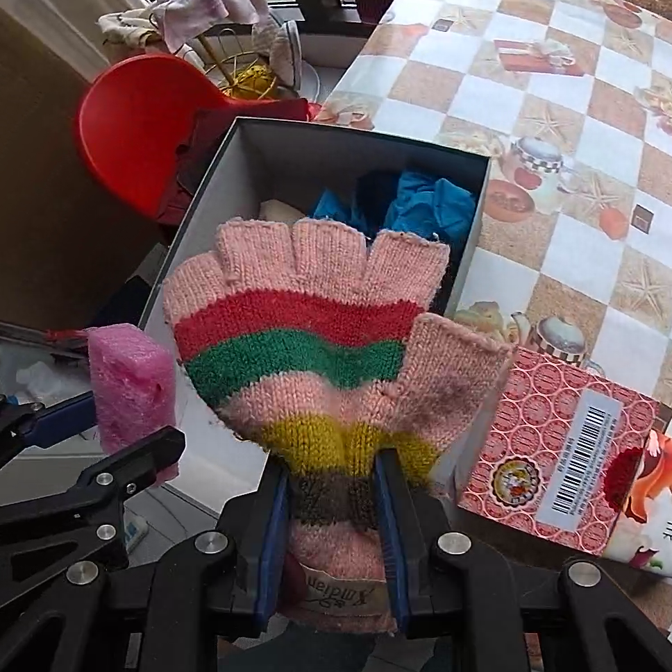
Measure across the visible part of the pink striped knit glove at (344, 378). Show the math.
Real size ≈ 6.6 cm
Endpoints: (245, 437), (445, 319)
Apparent size = √((445 − 245)² + (437 − 319)²) = 232 px
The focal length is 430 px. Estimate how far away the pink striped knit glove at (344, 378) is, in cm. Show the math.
Distance from the camera = focal length × real size / apparent size = 430 × 6.6 / 232 = 12.2 cm
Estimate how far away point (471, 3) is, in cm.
37.7
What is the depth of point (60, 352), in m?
0.898
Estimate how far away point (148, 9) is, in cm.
61.5
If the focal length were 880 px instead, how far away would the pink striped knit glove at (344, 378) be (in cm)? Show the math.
Distance from the camera = focal length × real size / apparent size = 880 × 6.6 / 232 = 25.0 cm
